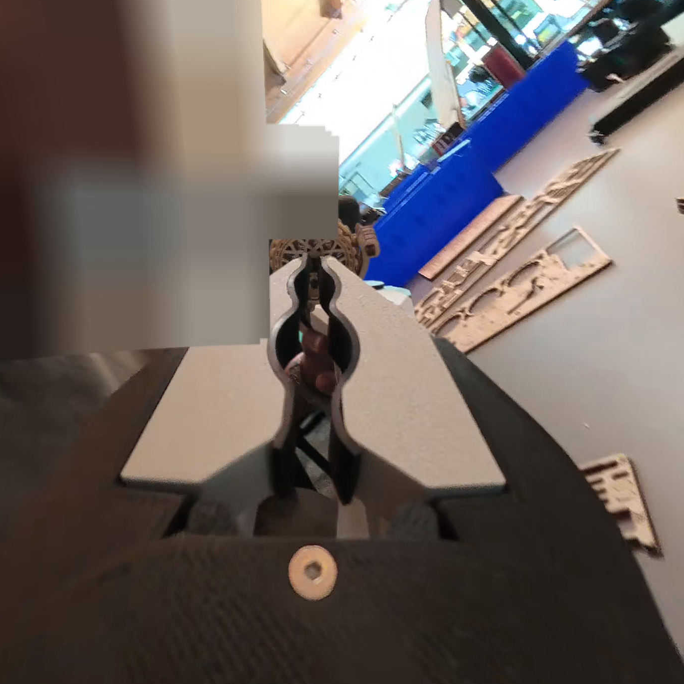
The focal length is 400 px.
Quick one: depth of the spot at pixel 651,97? From the lens, the spot at pixel 651,97 is about 44.0 cm away.
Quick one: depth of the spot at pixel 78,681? From the lens, the spot at pixel 78,681 is about 4.5 cm away.
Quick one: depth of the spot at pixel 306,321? From the lens, the spot at pixel 306,321 is about 28.9 cm away.
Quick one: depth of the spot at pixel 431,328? From the lens, the spot at pixel 431,328 is about 43.8 cm away.
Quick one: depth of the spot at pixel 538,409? From the lens, the spot at pixel 538,409 is about 23.0 cm away.
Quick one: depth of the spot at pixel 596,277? From the lens, the spot at pixel 596,277 is about 27.9 cm away.
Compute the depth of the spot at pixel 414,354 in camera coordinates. From the viewpoint of this photo, the spot at pixel 414,354 is 9.2 cm away.
